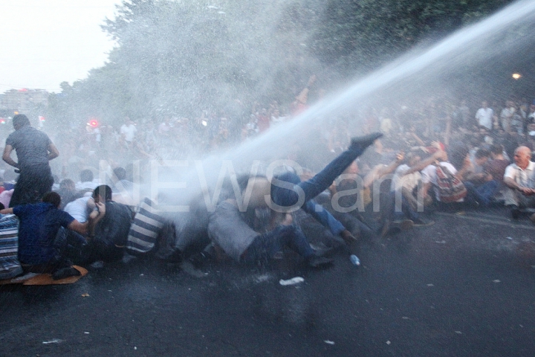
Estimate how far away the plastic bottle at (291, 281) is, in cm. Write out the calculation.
Edges: (279, 283), (304, 279)
Real size: about 25.4 cm
Size in pixels = sqrt((304 - 279)^2 + (283 - 279)^2) = 25 px
Focal length: about 490 px
Distance = focal length * real size / size in pixels = 490 * 25.4 / 25 = 497.8 cm
